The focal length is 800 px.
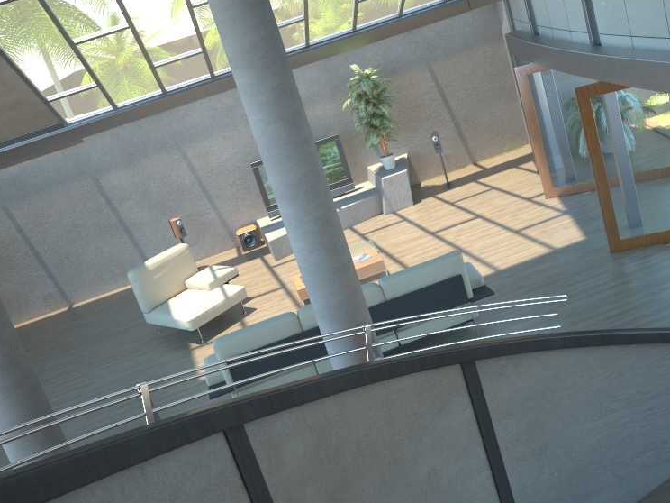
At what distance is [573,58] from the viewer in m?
9.03

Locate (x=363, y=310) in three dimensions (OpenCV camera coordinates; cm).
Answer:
(20, 42, 571)

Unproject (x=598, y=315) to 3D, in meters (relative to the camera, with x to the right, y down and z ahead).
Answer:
(2.61, 0.64, 7.91)

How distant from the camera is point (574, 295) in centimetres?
848

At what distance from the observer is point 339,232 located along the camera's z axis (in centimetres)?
554

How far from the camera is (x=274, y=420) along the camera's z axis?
2.98 meters

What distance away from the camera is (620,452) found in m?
5.25

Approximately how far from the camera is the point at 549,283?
8932 millimetres

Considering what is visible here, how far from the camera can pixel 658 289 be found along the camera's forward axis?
8.03m

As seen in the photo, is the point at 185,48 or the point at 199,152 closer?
the point at 185,48

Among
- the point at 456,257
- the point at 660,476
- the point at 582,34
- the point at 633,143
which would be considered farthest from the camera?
the point at 582,34

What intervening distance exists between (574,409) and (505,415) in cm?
66

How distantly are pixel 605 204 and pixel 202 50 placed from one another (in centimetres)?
584

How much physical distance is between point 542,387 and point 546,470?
518 millimetres

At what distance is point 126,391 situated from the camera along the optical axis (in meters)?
4.12

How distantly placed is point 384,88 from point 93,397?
264 inches

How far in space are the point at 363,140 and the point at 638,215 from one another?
6.04 metres

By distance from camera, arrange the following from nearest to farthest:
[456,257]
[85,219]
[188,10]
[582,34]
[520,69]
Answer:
[456,257]
[582,34]
[188,10]
[520,69]
[85,219]

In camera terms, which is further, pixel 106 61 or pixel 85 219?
pixel 85 219

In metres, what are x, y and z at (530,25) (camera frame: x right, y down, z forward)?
(2.79, -3.21, 11.20)

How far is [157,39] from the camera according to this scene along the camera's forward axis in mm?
10475

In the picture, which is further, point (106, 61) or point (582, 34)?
point (106, 61)

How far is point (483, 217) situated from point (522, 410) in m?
7.21
